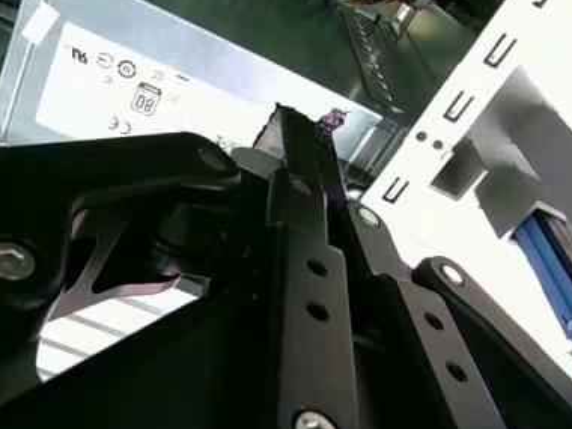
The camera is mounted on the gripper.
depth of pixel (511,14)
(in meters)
0.182m

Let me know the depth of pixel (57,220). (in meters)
0.080m

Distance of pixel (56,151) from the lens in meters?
0.092m

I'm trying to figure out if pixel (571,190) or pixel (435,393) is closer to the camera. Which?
pixel (435,393)

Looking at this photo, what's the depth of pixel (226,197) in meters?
0.109m

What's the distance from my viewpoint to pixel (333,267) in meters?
0.095m

